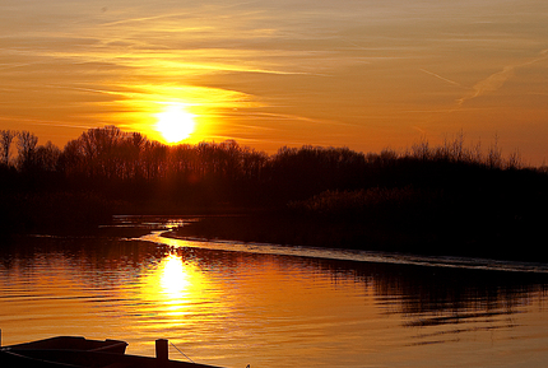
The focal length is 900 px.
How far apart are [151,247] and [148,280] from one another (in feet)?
72.5

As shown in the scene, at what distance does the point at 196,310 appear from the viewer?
31.5 metres

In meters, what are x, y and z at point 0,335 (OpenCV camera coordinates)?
(-7.48, 4.14, 24.30)

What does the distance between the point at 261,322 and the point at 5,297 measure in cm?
1156

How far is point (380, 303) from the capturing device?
3341cm

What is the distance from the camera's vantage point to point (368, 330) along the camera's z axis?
2716 centimetres

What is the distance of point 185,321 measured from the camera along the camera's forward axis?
28769mm

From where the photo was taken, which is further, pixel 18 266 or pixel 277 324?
pixel 18 266

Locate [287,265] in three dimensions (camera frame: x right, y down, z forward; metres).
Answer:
(0.74, 4.51, 49.71)

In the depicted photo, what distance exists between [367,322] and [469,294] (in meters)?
9.65

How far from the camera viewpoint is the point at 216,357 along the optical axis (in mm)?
22524

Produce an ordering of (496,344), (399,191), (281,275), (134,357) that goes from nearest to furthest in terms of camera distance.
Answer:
(134,357) < (496,344) < (281,275) < (399,191)

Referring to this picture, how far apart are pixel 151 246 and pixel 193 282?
24.2 m

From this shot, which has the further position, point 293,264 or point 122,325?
point 293,264

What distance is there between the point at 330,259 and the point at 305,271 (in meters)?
7.96

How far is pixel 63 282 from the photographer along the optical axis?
4055 cm

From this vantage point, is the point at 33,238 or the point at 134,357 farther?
the point at 33,238

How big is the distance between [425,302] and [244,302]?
6852 millimetres

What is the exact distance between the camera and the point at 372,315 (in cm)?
3037

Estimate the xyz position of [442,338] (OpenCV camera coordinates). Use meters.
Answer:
(4.86, 4.44, 25.89)

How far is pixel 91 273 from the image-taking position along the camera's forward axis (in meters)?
44.7

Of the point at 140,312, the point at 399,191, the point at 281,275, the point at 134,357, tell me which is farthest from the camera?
the point at 399,191

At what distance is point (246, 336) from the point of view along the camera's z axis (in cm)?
2584
